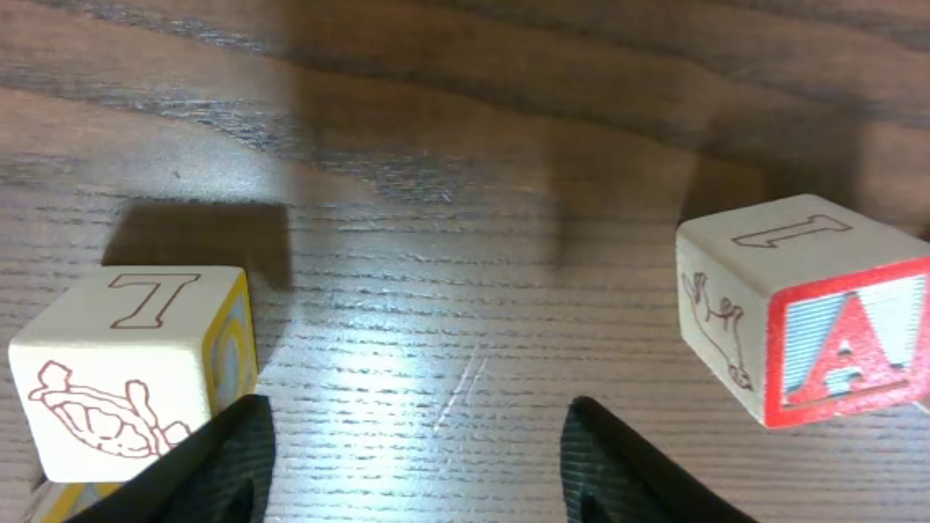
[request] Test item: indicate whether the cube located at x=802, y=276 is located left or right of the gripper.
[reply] right
